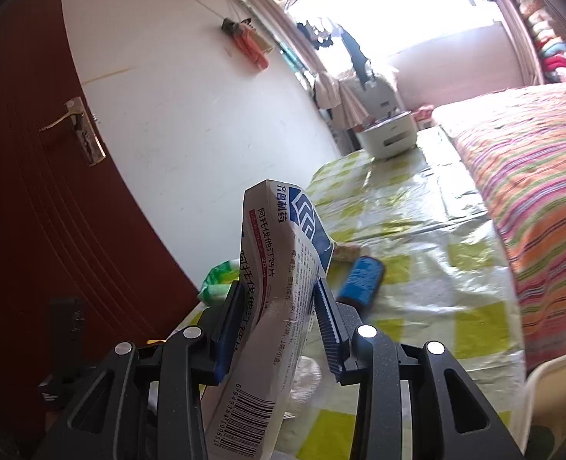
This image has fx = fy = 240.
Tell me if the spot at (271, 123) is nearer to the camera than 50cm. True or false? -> False
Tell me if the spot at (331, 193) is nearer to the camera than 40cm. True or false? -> False
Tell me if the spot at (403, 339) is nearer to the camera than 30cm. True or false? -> True
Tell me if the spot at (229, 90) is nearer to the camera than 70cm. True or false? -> False
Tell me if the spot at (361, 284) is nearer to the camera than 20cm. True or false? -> False
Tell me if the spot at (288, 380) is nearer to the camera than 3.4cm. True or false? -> False
